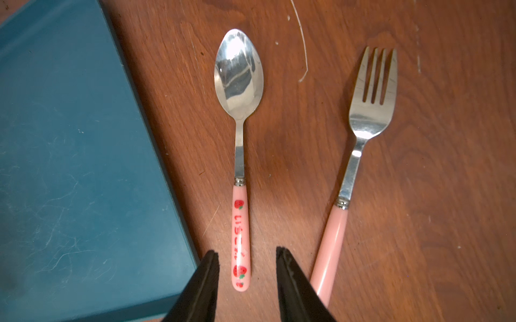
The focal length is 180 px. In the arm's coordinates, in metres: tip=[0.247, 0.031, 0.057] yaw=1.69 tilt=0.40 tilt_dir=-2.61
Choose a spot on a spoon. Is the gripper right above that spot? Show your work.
Spoon: pixel (239, 72)
Spot straight below the gripper: (260, 221)
Gap right in the image ≈ -0.014 m
Gap up in the image ≈ 0.100 m
Image right, in the arm's axes = (cos(yaw), sin(yaw)) = (cos(1.69), sin(1.69)) = (-0.119, 0.993)
Image up, in the arm's axes = (-sin(yaw), cos(yaw)) = (-0.993, -0.119)
Move = gap right * image right + gap up * image up = -0.014 * (-0.119, 0.993) + 0.100 * (-0.993, -0.119) = (-0.098, -0.026) m
Goal = tip + move = (0.247, 0.031) + (-0.098, -0.026) = (0.149, 0.005) m
Length of the move = sqrt((-0.098)^2 + (-0.026)^2) = 0.101 m
Lined up (within 0.02 m)? 0.101 >= 0.02, so no
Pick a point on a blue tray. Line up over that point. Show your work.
Blue tray: pixel (99, 258)
Spot straight below the gripper: (260, 221)
Gap right in the image ≈ -0.152 m
Gap up in the image ≈ -0.046 m
Image right, in the arm's axes = (cos(yaw), sin(yaw)) = (cos(1.69), sin(1.69)) = (-0.119, 0.993)
Image up, in the arm's axes = (-sin(yaw), cos(yaw)) = (-0.993, -0.119)
Move = gap right * image right + gap up * image up = -0.152 * (-0.119, 0.993) + (-0.046) * (-0.993, -0.119) = (0.064, -0.145) m
Goal = tip + move = (0.247, 0.031) + (0.064, -0.145) = (0.311, -0.114) m
Length of the move = sqrt(0.064^2 + (-0.145)^2) = 0.158 m
Lined up before moving (within 0.02 m)? 0.158 >= 0.02, so no
